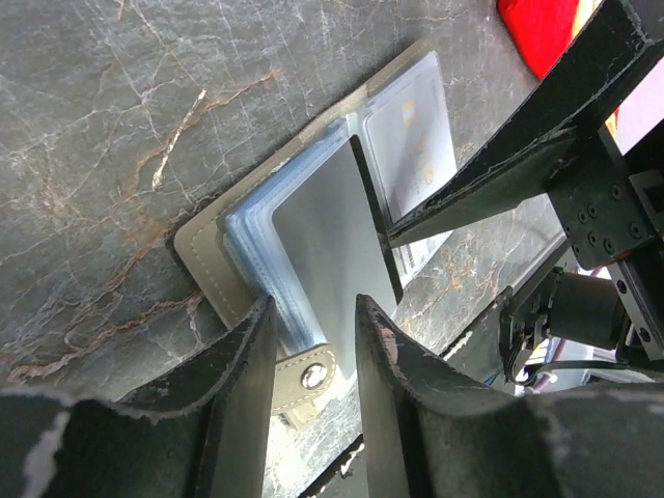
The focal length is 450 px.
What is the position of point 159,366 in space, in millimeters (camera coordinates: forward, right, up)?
(133, -52, -35)

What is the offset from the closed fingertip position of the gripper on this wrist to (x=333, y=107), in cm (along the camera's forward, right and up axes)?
(2.2, 0.6, 7.3)

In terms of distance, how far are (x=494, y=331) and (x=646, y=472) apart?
34.7cm

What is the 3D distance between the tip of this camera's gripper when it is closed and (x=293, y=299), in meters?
0.010

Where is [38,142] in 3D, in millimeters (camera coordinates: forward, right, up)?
(100, -67, 24)

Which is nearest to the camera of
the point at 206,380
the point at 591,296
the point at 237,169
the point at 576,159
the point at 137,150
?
the point at 206,380

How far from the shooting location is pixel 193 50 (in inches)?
4.96

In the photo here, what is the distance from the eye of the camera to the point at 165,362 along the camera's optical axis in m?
0.135

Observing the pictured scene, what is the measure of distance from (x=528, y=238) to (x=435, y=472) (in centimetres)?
36.8

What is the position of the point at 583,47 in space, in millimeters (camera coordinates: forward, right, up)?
(133, 74, 60)

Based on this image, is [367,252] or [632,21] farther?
[367,252]

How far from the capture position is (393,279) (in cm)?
20.6

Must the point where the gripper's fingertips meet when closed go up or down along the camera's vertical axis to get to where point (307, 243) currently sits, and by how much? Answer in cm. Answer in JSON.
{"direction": "up", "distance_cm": 2.1}

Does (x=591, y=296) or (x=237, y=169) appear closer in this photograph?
(x=237, y=169)

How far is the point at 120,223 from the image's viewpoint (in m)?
0.118

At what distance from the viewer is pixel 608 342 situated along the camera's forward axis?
377 millimetres

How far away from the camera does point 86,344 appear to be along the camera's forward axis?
0.116 m

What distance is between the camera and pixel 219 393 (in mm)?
72

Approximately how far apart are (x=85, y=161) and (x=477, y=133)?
0.760 feet

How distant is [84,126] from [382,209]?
0.117 m

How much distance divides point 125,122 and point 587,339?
15.90 inches

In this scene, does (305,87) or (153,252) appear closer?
(153,252)

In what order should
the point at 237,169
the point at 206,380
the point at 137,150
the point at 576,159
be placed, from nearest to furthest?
the point at 206,380 < the point at 137,150 < the point at 237,169 < the point at 576,159

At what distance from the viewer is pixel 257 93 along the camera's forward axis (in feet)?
0.478

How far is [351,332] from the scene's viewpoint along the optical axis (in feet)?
0.609

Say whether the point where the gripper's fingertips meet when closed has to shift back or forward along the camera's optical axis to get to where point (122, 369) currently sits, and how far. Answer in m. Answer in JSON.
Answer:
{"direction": "back", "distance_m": 0.025}
